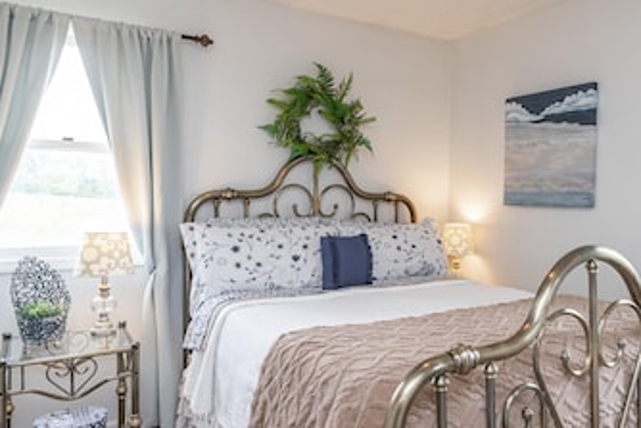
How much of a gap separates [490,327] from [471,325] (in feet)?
0.26

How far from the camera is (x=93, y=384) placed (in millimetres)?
3325

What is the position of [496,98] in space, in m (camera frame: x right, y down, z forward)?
(1.27, -0.83, 3.86)

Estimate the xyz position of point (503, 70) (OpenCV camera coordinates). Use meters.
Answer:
(1.31, -1.03, 3.80)

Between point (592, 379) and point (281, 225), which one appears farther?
point (281, 225)

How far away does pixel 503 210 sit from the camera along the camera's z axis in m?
3.79

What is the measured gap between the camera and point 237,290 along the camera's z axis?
3053 millimetres

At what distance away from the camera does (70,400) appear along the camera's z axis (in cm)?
298

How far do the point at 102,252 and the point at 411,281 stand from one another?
5.39 ft

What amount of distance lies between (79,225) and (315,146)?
4.62ft

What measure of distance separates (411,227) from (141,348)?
1722mm

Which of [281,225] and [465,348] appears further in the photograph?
[281,225]

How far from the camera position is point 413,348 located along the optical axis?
1844mm

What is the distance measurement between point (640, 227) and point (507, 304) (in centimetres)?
96

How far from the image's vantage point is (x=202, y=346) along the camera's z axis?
2.83m

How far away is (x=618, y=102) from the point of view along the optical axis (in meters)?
2.91

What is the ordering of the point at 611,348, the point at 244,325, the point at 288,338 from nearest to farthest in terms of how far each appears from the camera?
the point at 611,348, the point at 288,338, the point at 244,325

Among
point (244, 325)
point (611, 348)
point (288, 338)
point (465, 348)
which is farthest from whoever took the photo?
point (244, 325)

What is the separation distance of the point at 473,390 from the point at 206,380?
1468 millimetres

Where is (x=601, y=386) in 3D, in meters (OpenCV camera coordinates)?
(0.94, 0.58, 1.73)

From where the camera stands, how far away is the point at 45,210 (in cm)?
330

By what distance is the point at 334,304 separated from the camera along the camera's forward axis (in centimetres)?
273

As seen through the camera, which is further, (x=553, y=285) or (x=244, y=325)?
(x=244, y=325)
